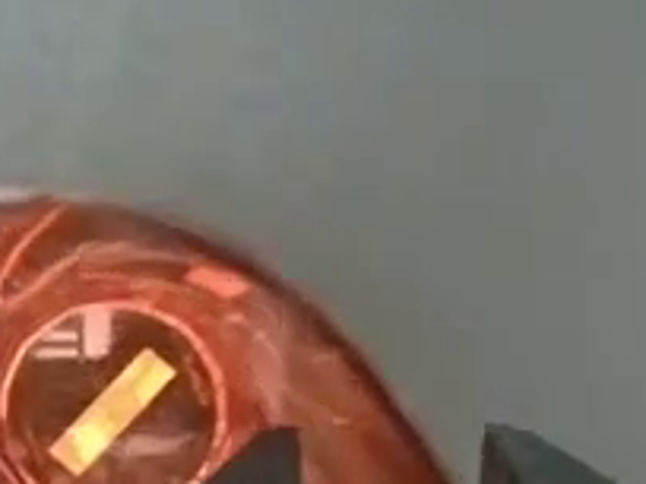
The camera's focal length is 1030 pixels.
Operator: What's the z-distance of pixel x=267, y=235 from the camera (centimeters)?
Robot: 25.1 centimetres
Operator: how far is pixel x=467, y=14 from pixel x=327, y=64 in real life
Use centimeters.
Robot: 3.8 centimetres
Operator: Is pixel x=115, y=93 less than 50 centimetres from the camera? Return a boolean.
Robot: true
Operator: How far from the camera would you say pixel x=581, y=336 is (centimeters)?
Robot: 26.5 centimetres
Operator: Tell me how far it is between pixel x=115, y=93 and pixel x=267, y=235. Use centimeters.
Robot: 5.0 centimetres
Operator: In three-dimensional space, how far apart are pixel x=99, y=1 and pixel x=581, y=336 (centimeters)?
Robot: 14.6 centimetres
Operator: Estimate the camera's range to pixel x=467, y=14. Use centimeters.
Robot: 26.0 centimetres
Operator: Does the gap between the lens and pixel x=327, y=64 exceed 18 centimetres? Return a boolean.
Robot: true
